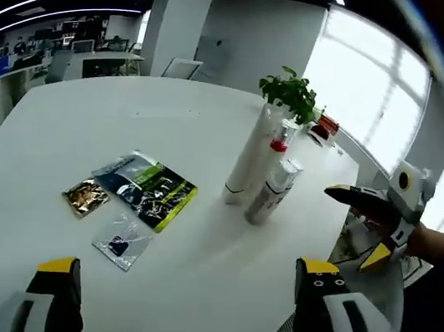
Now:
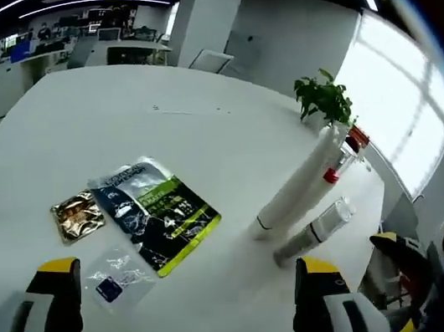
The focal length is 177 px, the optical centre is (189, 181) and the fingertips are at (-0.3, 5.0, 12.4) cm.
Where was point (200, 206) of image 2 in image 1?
[181, 182]
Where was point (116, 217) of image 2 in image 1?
[117, 194]
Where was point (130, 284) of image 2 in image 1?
[133, 241]
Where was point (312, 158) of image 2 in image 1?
[255, 131]
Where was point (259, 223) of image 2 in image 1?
[227, 189]
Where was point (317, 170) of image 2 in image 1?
[261, 139]
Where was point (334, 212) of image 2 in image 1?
[282, 169]
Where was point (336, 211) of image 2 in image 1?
[283, 168]
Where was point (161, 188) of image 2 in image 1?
[149, 171]
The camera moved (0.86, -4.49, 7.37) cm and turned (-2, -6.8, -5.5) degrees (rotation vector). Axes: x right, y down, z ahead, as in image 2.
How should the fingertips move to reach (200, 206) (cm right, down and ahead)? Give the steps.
In image 1: (181, 182)
Lens distortion: small
Without the rotation = (181, 182) rotated by (2, 6.8, 5.5) degrees = (202, 176)
Shift in y = 176 − 206 = -30 px
Pixels from centre = 176 − 181 = -5 px
Depth = (focal length × move down − pixels from centre × move ahead) / shift = (177 × (-4.49) − (-5) × 7.37) / (-30) = (-794.73 − (-36.85)) / (-30) = -757.88 / (-30) = 25.3 cm
Right of the camera = (x − centre x) × depth / focal length = (200 − 189) × 25.3 / 177 = 1.6 cm
Down from the camera = (y − centre y) × depth / focal length = (206 − 181) × 25.3 / 177 = 3.6 cm
From the fingertips = (right, down, depth) − fingertips = (1.6, 3.6, 25.3) − (-0.3, 5.0, 12.4) = (1.9, -1.4, 12.9) cm
Between the fingers? no
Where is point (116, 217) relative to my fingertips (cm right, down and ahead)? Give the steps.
In image 1: (117, 194)
Lens distortion: too large to triangulate
Depth ≈ 20.6 cm
Right of the camera ≈ -9.2 cm
Down from the camera ≈ 4.6 cm
From the fingertips = (right, down, depth) − fingertips = (-9.2, 4.6, 20.6) − (-0.3, 5.0, 12.4) = (-8.9, -0.4, 8.2) cm
Between the fingers? no
